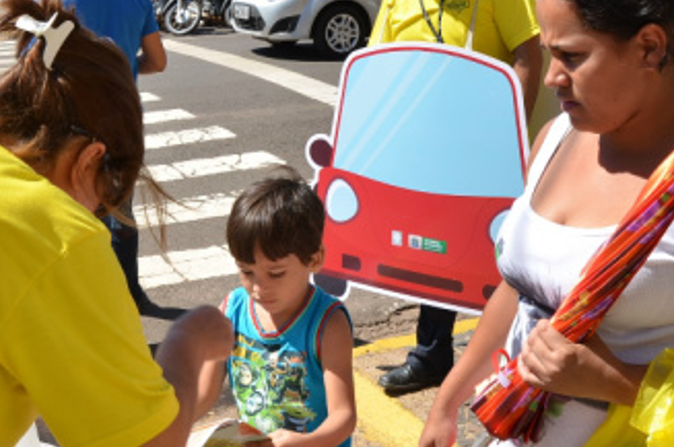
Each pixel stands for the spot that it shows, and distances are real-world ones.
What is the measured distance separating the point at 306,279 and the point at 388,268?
4.66ft

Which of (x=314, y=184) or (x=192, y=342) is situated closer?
(x=192, y=342)

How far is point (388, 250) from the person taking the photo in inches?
152

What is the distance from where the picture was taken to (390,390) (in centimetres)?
442

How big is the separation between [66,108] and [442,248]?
233cm

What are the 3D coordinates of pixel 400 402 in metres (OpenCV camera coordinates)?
(0.27, 0.75, 4.35)

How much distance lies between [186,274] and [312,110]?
4312 mm

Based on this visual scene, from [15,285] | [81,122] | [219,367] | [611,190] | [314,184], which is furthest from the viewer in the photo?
[314,184]

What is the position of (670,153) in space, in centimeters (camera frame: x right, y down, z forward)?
(58, -12, 184)

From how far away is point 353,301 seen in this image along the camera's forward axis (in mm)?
5804

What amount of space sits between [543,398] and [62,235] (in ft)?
3.25

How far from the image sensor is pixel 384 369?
15.4ft

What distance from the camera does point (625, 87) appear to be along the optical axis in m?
1.83

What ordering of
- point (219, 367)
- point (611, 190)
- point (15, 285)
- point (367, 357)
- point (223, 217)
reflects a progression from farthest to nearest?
point (223, 217)
point (367, 357)
point (219, 367)
point (611, 190)
point (15, 285)

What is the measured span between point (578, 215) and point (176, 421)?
2.84ft

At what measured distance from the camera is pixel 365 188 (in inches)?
154

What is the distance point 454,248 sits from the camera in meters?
3.72

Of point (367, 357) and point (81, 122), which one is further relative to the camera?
point (367, 357)

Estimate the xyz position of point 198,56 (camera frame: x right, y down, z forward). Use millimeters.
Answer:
(-1772, -2137, 13413)

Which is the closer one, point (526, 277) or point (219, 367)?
point (526, 277)

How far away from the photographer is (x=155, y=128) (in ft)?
31.3

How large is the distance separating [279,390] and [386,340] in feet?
8.61

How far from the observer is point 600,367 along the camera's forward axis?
70.1 inches
